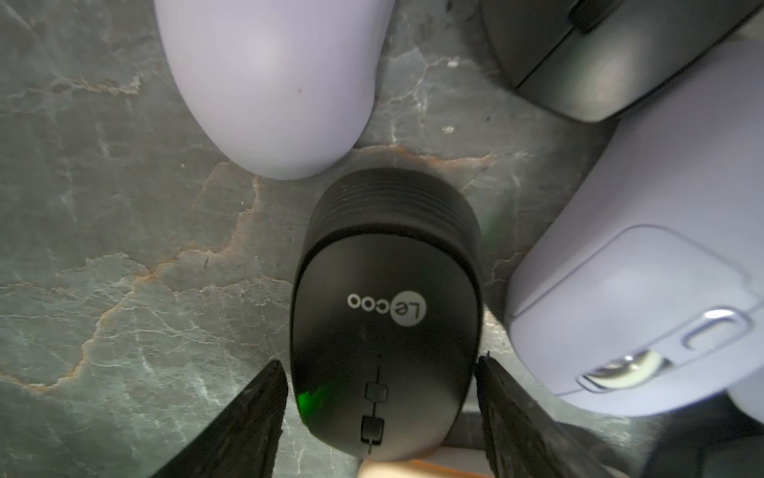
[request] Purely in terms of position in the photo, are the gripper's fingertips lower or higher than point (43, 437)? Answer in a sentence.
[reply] The gripper's fingertips are higher in the photo.
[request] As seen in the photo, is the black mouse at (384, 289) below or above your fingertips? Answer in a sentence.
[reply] The black mouse at (384, 289) appears above the fingertips in the photo.
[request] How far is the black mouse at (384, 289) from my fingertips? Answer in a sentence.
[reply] The distance from the fingertips to the black mouse at (384, 289) is 44mm.
